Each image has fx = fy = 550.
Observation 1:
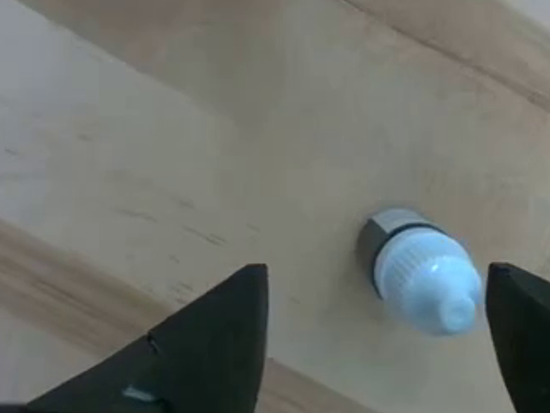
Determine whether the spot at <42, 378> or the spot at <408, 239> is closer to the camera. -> the spot at <408, 239>
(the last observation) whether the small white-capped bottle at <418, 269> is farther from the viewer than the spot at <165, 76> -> nope
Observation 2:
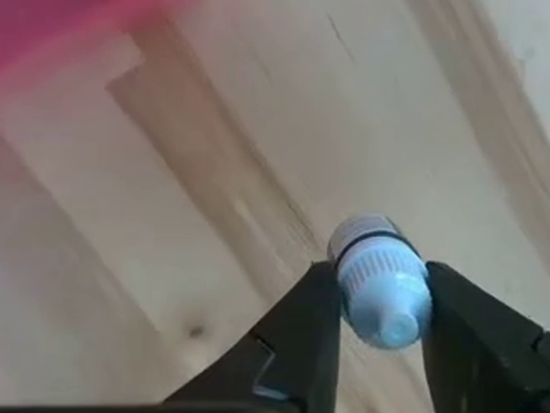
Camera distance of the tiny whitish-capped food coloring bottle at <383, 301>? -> 91 mm
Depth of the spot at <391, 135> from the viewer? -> 159 mm
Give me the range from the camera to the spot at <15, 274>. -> 167 mm
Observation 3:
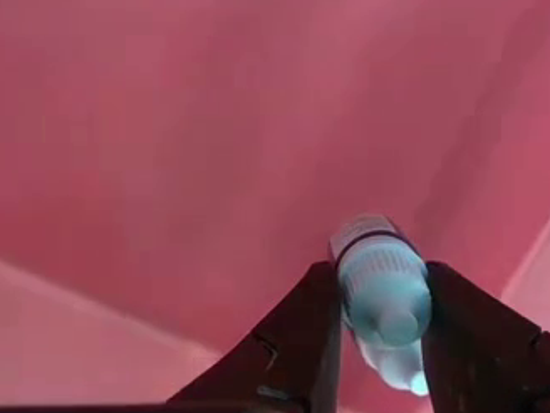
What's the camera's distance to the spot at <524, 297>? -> 169 mm
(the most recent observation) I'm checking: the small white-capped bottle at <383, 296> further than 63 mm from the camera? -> yep
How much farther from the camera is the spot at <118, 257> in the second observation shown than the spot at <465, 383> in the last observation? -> 91 mm
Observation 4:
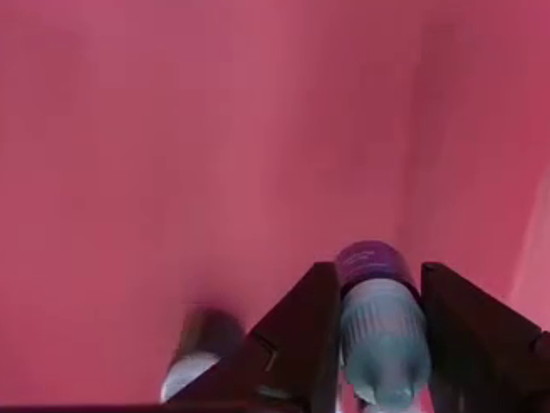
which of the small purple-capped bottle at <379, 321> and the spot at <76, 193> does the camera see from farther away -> the spot at <76, 193>
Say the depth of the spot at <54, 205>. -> 164 mm
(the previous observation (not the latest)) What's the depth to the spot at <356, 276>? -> 97 mm
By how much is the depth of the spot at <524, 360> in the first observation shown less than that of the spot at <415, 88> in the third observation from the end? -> 71 mm
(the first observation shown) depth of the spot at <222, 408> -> 78 mm
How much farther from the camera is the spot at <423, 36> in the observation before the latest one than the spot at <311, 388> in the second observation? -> 80 mm
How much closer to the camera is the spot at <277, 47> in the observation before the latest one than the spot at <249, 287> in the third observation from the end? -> 28 mm
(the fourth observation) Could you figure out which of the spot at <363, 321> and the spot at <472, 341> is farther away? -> the spot at <363, 321>
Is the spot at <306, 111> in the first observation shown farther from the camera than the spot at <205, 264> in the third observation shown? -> nope
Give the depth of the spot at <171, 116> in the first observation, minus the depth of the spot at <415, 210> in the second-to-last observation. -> -26 mm
